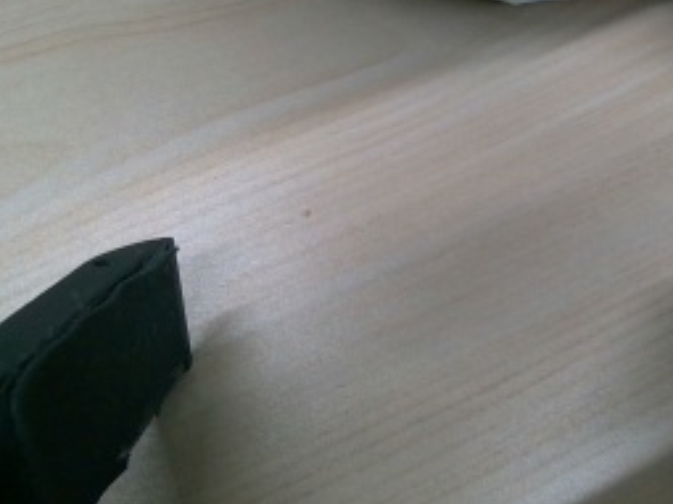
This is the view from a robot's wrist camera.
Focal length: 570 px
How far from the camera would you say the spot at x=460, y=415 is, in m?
about 0.091 m
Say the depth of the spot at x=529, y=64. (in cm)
about 11.8 cm
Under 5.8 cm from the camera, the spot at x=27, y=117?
nope
